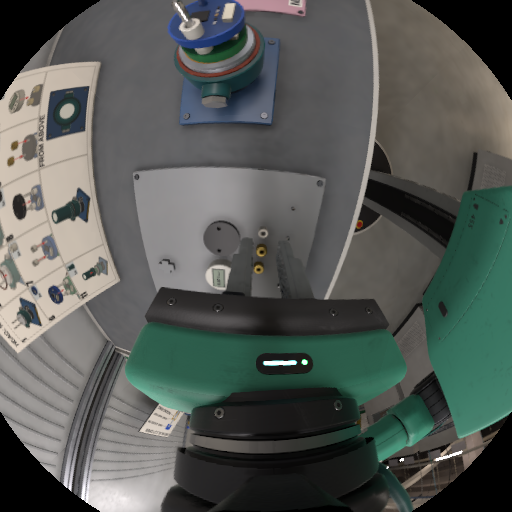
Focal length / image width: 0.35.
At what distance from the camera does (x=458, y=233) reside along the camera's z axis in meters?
0.16

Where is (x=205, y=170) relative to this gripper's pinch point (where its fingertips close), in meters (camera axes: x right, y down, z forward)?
(-0.069, -0.097, 0.031)

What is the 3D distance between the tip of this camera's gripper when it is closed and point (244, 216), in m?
0.08

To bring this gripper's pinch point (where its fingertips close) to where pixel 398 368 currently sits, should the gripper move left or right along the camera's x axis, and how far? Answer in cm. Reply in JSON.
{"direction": "right", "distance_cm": 4.8}

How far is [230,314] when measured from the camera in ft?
0.23

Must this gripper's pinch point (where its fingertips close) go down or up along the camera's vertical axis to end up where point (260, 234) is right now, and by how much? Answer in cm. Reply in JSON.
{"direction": "up", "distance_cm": 2.1}

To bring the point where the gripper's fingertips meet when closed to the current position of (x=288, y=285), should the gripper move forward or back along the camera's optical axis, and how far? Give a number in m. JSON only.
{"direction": "back", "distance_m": 0.056}

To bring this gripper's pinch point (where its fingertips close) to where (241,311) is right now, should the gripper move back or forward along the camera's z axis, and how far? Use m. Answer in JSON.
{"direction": "back", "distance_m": 0.094}

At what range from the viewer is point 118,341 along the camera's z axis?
1.501 feet

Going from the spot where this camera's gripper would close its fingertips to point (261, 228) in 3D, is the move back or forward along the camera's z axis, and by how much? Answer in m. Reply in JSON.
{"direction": "forward", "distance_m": 0.063}

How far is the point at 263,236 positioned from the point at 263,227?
1.2cm

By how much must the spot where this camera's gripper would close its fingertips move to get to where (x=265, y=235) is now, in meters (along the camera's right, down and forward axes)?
(0.004, -0.019, 0.064)

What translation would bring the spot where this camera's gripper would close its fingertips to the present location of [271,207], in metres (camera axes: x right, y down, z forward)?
(0.012, -0.054, 0.057)

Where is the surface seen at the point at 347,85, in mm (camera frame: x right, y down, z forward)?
(117, -217, 134)

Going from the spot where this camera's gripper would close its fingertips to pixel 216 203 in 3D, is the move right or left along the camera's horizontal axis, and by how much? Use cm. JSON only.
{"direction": "left", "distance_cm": 5.8}

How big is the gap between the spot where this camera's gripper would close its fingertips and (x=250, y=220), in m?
0.08

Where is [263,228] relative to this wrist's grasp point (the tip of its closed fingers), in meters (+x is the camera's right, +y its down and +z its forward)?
(0.002, -0.028, 0.062)

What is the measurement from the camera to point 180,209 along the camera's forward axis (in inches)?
8.72
